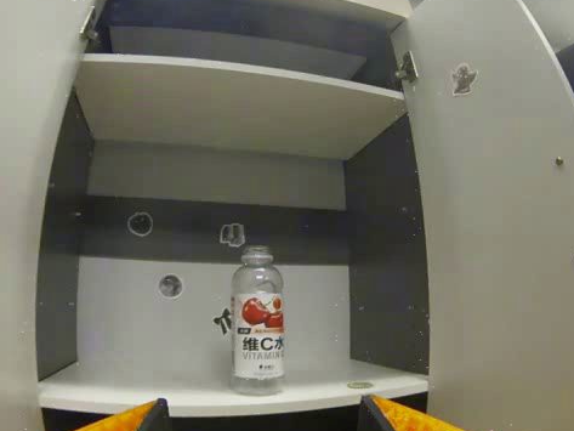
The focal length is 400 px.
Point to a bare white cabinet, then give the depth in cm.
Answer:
(233,103), 52.7 cm

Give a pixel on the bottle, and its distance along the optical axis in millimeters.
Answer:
(257, 322), 404 millimeters

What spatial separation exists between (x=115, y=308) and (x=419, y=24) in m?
0.66

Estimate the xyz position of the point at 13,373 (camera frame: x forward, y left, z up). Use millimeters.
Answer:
(229, 214, -138)

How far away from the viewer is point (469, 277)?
38.2 cm

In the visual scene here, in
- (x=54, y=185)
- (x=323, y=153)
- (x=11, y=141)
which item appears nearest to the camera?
(x=11, y=141)

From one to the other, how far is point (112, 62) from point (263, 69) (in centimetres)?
19.0

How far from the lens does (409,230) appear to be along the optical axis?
51.2 centimetres

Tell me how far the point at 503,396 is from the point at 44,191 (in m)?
0.50

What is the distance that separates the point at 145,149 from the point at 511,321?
59.5 centimetres

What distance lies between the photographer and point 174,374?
1.675 feet

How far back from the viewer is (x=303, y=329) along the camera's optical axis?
62.9cm

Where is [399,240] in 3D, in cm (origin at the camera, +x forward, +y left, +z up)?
(53.3, -15.7, -3.9)

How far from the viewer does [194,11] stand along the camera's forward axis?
19.91 inches

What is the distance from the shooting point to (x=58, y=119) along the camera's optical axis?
0.35m

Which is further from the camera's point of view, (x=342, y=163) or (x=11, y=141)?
(x=342, y=163)

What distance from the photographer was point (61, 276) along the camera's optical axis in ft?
1.48

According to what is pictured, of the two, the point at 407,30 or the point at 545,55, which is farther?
the point at 407,30

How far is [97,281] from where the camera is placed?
0.55 m
